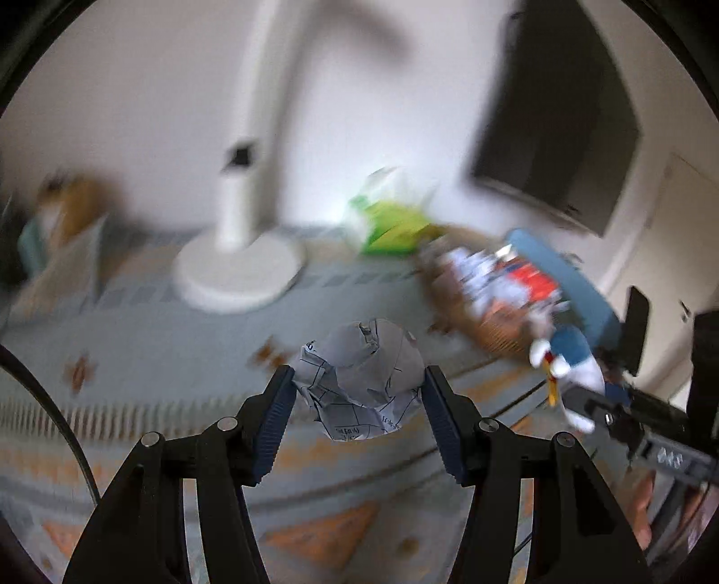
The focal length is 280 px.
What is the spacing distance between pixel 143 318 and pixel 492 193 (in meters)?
0.669

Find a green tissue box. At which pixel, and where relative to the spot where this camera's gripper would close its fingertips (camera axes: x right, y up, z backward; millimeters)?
[391,220], offset (51, 148, -255)

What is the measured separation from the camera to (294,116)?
0.308m

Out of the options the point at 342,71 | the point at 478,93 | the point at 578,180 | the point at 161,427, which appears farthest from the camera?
the point at 578,180

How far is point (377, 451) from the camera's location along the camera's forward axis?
0.188m

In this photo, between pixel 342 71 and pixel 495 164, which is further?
pixel 495 164

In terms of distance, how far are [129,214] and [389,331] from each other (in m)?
0.410

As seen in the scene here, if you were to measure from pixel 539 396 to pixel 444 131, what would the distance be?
0.436 meters

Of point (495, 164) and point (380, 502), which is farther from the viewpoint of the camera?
point (495, 164)

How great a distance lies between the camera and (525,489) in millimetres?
171

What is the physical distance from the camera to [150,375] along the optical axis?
0.580 ft

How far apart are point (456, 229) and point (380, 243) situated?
128 mm

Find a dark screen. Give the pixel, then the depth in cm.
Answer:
[557, 117], 33.3 cm

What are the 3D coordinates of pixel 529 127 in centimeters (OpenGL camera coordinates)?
(29.5, 29.3, -33.5)

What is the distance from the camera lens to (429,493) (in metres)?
0.165

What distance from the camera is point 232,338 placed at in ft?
0.767

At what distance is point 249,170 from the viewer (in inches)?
10.47

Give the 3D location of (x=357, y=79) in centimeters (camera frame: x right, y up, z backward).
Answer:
(0.1, 31.0, -29.8)

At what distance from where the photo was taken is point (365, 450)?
18.6cm

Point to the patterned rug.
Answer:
(148, 355)
